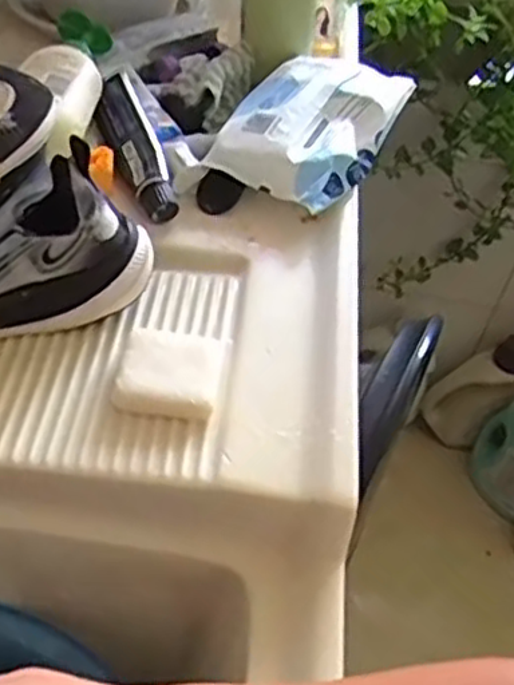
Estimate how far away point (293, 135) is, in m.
0.697
